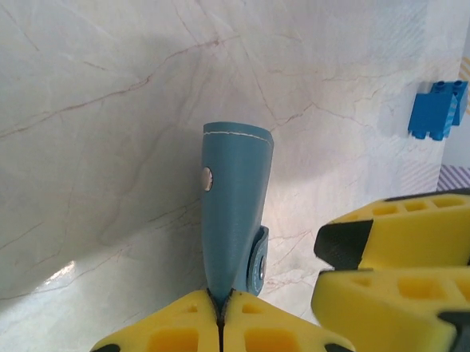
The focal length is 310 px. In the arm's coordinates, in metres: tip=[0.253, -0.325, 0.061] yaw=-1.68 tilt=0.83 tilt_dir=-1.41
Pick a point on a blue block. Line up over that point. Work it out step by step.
Blue block: at (433, 112)
Where the gripper would land: (140, 264)
Offset right in the image ≈ 0.325 m
Offset up in the image ≈ 0.056 m
Image right, in the arm's axes = (cos(yaw), sin(yaw)) = (cos(-1.68), sin(-1.68)) = (-0.109, -0.994)
Image up, in the arm's axes = (-sin(yaw), cos(yaw)) = (0.994, -0.109)
Move = offset right × image right + offset up × image up = 0.325 × (-0.109, -0.994) + 0.056 × (0.994, -0.109) = (0.020, -0.329) m
New position = tip + move = (0.253, -0.325) + (0.020, -0.329) = (0.273, -0.654) m
Distance to move = √(0.020² + (-0.329)²) = 0.330 m
Lined up before moving (within 0.02 m)? 0.330 ≥ 0.02, so no
